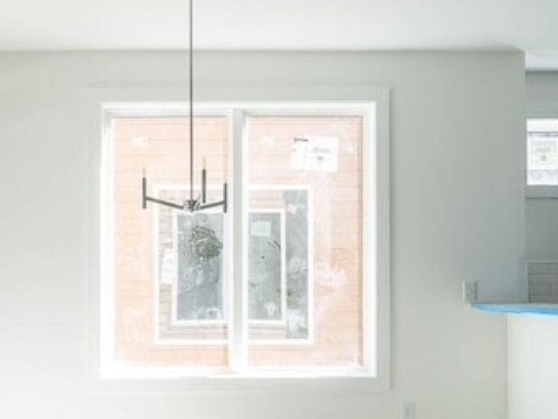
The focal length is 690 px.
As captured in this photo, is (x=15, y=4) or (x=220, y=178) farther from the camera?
(x=220, y=178)

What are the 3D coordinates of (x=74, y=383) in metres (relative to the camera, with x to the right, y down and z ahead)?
(-1.30, 1.11, 4.20)

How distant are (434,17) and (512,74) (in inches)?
37.5

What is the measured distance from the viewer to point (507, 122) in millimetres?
4749

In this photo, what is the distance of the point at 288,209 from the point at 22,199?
1.75 meters

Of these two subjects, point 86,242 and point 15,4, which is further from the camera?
point 86,242

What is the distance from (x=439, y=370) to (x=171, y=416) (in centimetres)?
175

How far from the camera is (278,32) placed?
4.23 m

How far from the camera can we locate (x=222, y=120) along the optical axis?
4.66 metres

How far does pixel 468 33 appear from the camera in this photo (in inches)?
173

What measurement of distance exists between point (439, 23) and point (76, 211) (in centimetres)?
244

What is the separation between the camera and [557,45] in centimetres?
464

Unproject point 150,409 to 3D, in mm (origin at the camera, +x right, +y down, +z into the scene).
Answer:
(-819, 1278, 4247)

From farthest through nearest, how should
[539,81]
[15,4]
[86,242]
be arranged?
[539,81]
[86,242]
[15,4]

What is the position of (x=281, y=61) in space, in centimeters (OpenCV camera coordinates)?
(0, -95, 460)

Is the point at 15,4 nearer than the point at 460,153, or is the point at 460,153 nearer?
the point at 15,4

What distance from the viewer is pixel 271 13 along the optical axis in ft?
12.9

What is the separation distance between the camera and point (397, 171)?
15.2ft

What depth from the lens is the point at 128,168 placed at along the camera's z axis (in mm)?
4534

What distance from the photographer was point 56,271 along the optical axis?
14.0ft

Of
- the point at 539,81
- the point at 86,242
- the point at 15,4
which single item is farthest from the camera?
the point at 539,81

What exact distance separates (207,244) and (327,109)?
120cm

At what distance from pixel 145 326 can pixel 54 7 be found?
2.02m
